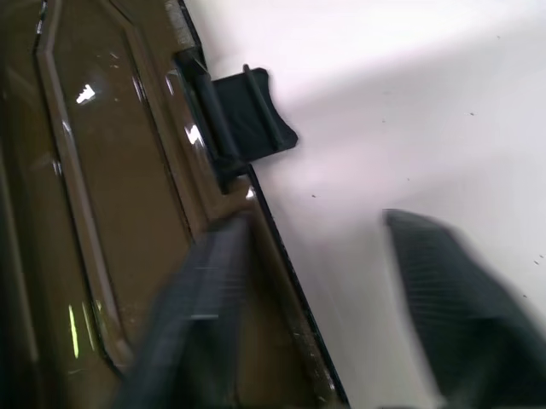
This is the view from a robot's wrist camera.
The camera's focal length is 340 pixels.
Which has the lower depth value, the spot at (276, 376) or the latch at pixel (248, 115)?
The spot at (276, 376).
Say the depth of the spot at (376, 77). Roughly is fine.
~13 centimetres.
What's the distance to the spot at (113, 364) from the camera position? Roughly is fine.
~9 centimetres.
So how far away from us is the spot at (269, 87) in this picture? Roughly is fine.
~12 centimetres.
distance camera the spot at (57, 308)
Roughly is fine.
~10 centimetres.
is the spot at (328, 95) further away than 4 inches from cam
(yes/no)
Yes.
